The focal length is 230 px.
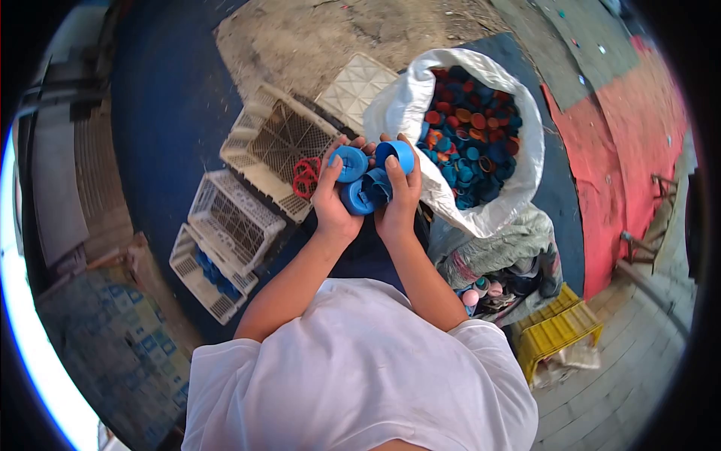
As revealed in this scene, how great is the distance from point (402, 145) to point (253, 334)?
1.276 feet

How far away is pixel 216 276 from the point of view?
112.5 cm

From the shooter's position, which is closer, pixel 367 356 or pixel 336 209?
pixel 367 356

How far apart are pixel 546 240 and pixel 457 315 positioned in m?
0.472

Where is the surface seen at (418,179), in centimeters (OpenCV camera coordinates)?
(10.3, -7.3, 34.4)

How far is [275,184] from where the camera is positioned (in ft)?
2.947

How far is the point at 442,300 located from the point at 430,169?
23.8cm

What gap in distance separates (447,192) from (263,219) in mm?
728

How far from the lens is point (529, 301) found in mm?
672

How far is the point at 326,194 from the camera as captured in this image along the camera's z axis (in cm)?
31.1

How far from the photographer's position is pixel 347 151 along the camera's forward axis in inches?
12.57

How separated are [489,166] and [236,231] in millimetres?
1070

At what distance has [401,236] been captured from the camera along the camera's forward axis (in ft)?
1.112

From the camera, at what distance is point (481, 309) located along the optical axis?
799 mm

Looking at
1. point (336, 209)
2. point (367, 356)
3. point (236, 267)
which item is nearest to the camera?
point (367, 356)

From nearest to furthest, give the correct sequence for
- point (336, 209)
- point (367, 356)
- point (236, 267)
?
point (367, 356) → point (336, 209) → point (236, 267)

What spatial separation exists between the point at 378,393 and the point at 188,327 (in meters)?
2.985

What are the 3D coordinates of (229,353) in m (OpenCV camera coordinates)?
(-0.183, 0.188, 0.269)

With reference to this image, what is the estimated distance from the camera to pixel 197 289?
107.8cm

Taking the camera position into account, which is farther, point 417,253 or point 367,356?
point 417,253

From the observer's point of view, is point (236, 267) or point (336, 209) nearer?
point (336, 209)

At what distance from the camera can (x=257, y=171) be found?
887 mm

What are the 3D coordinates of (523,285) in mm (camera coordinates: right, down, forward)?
(658, 227, 688)
